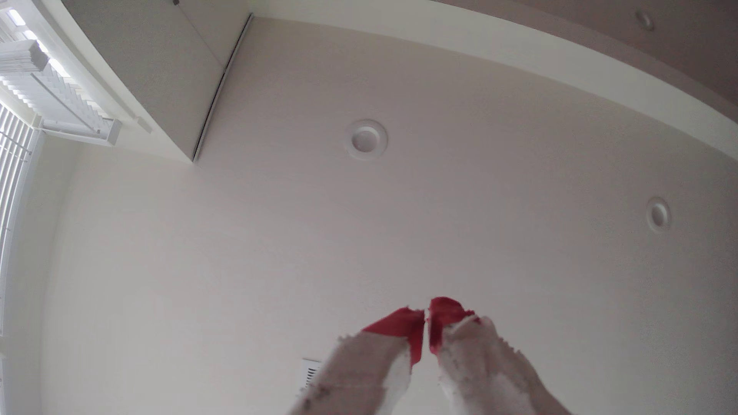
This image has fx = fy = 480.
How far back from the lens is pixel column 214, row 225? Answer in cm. 79.4
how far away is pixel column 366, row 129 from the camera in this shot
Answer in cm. 84.3
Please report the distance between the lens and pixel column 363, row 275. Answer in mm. 794
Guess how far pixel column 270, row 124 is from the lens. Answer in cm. 83.4
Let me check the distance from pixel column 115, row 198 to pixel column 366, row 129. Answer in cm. 51.5
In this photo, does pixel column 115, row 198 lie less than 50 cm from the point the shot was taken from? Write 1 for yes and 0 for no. 0
